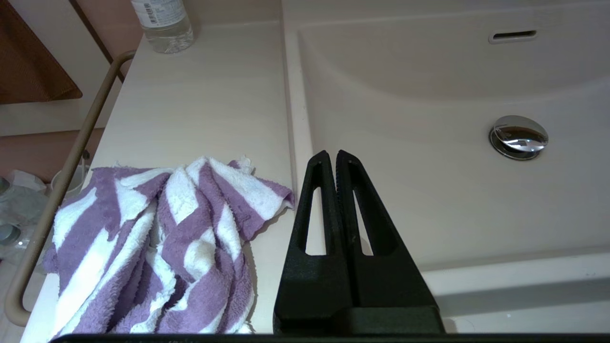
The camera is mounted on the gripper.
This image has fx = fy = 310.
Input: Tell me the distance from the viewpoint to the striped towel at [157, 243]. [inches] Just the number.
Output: 9.7
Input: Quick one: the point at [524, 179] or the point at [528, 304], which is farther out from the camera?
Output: point at [524, 179]
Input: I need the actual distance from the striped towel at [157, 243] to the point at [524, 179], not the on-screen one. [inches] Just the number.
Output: 15.8
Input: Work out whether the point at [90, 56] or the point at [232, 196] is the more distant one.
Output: point at [90, 56]
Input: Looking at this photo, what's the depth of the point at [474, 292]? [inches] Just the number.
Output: 7.5
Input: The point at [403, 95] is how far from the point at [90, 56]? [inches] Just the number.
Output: 20.0
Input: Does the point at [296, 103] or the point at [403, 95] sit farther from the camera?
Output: point at [403, 95]
